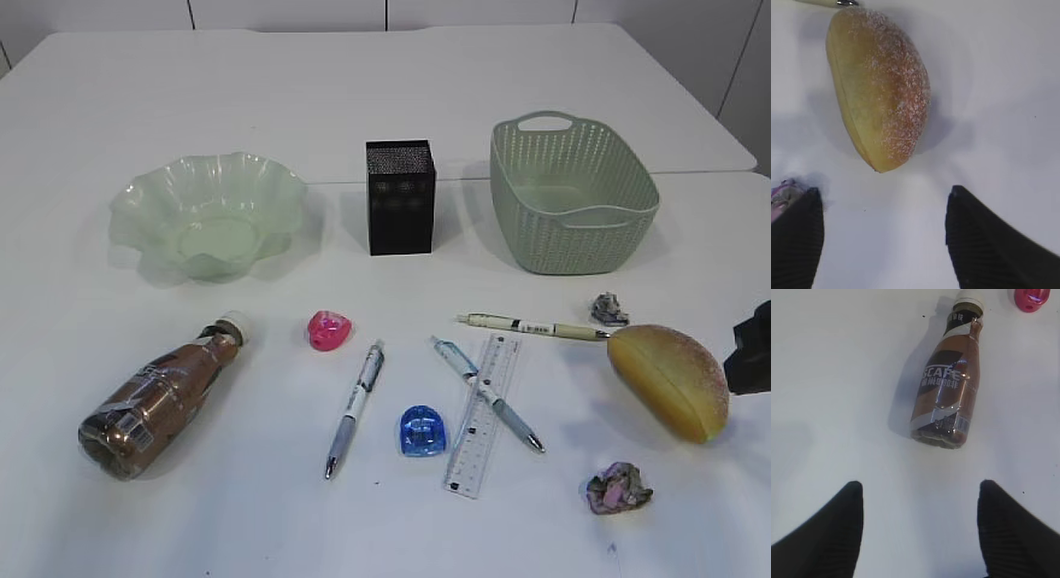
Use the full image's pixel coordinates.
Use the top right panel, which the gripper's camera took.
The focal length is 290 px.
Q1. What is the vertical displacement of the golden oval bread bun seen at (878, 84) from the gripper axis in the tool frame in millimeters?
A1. Up by 28 millimetres

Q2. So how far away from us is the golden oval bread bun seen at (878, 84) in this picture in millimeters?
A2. 173 millimetres

